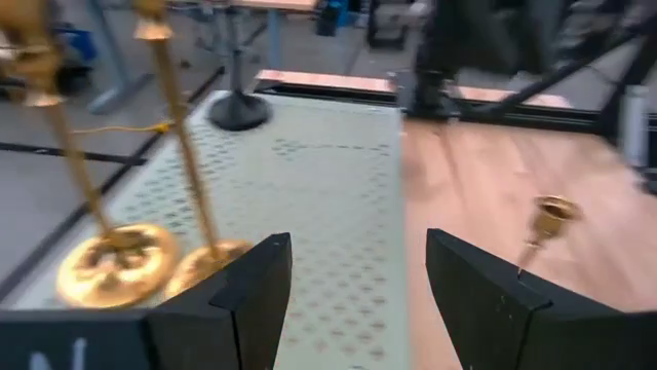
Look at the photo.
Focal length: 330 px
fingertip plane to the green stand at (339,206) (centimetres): 15.0
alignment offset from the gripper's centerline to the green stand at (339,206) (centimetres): 0.4 left / 5.0 down
